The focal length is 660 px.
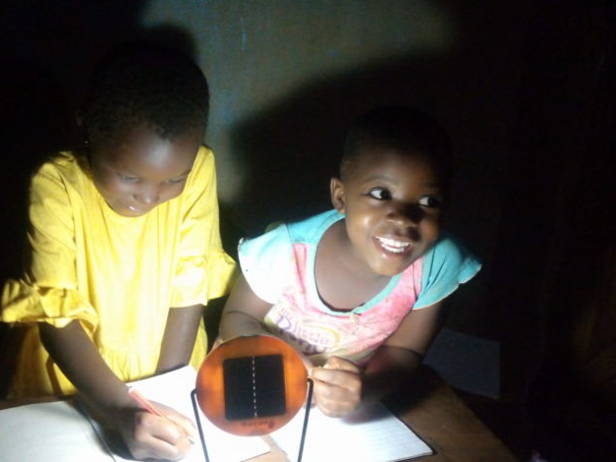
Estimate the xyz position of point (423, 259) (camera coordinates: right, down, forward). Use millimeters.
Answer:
(202, 51, 1174)

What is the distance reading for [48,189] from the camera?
3.24 ft

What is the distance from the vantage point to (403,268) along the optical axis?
107 cm

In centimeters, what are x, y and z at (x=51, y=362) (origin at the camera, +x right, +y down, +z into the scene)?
(-43, 22, 110)

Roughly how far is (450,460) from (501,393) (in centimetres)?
91

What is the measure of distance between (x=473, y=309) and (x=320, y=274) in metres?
0.77

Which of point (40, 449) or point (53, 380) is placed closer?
point (40, 449)

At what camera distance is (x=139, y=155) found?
0.89m

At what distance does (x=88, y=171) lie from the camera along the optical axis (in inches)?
40.9

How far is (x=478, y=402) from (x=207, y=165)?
2.81 ft

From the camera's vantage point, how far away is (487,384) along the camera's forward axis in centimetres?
145

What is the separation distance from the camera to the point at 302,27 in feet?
4.73

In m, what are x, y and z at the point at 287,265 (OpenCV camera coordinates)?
(-0.04, 0.06, 1.15)

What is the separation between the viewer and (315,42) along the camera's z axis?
1.46 m

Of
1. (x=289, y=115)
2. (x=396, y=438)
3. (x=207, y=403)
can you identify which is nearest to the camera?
(x=207, y=403)

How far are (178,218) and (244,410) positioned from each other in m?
0.45

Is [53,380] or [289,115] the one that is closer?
[53,380]

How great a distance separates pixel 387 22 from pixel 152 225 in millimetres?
721

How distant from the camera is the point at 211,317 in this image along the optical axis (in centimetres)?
146

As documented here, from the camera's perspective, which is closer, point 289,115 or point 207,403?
point 207,403

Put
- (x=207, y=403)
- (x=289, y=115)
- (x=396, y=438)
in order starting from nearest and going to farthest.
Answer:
(x=207, y=403) < (x=396, y=438) < (x=289, y=115)

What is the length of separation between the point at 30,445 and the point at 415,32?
114 centimetres

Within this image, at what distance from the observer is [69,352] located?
984mm
